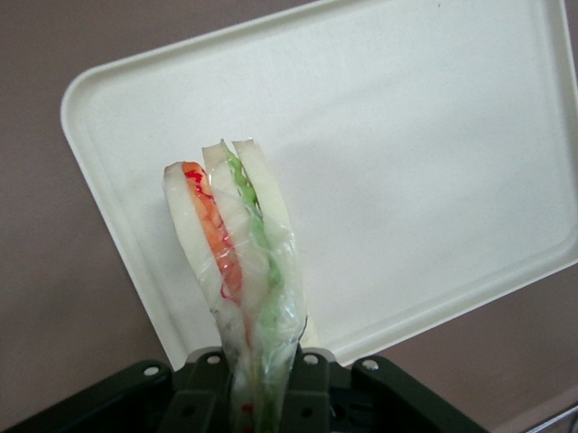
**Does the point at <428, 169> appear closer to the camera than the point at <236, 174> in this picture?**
no

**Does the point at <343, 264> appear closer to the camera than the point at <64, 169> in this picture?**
no

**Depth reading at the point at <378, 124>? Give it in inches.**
10.6 inches

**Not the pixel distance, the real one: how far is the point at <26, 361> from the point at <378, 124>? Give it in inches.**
12.3 inches

